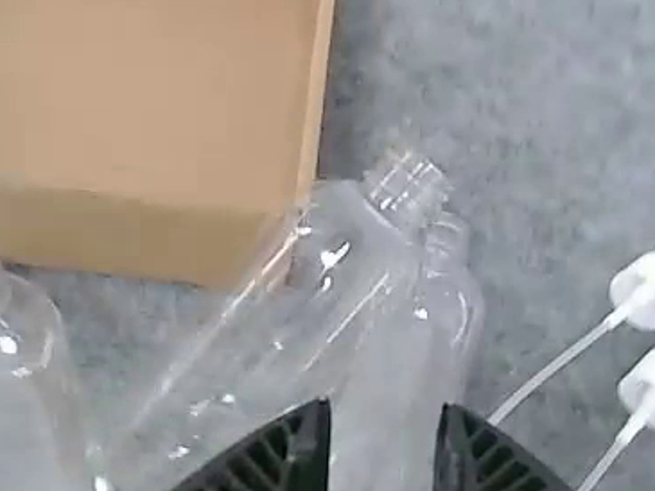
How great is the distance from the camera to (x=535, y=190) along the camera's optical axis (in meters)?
0.291

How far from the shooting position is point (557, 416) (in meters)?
0.253

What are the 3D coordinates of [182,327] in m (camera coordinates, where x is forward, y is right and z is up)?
(0.259, -0.045, -0.026)

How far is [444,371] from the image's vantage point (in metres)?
0.257

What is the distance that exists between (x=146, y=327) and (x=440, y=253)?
0.099m

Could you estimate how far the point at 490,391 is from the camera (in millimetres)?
255

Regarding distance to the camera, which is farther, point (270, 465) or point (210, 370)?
point (210, 370)

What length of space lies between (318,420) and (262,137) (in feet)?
0.616

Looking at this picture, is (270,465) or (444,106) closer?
(270,465)

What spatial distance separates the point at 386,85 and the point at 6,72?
13.4cm

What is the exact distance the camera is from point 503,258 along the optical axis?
0.276 m

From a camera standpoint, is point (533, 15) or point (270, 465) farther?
point (533, 15)

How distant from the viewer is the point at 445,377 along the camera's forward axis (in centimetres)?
25.6

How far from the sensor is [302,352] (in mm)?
257

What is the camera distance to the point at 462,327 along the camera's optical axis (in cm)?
26.4

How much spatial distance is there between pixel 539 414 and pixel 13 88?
0.699 feet

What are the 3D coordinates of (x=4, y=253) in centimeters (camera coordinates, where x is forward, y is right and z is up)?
(25.8, -9.7, -0.3)

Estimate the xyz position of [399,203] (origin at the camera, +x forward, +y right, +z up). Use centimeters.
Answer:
(28.2, 2.5, 1.5)

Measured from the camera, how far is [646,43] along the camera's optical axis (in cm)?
32.8

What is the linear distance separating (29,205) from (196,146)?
7.7cm

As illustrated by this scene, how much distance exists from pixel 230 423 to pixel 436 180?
112 mm
